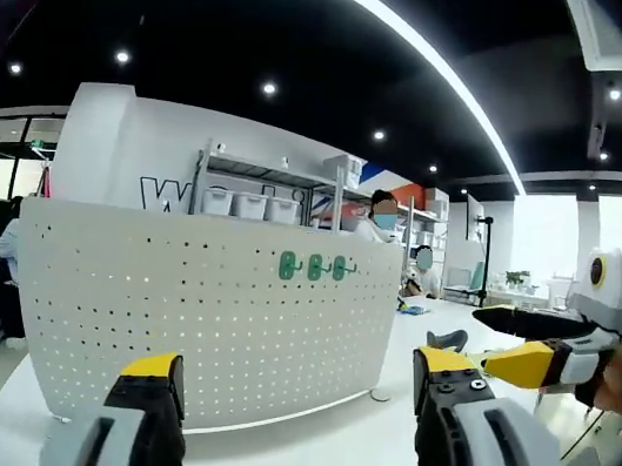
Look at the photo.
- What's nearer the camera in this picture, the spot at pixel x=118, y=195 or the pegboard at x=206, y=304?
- The pegboard at x=206, y=304
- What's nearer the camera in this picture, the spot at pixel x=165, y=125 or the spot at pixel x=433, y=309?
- The spot at pixel x=433, y=309
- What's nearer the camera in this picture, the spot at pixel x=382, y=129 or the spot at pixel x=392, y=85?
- The spot at pixel x=392, y=85
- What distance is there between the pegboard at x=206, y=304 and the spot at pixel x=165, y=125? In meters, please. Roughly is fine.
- 2.8 metres
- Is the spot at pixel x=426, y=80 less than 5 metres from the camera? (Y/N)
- Y
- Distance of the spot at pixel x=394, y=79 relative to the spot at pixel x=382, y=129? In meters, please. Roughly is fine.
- 1.1 metres
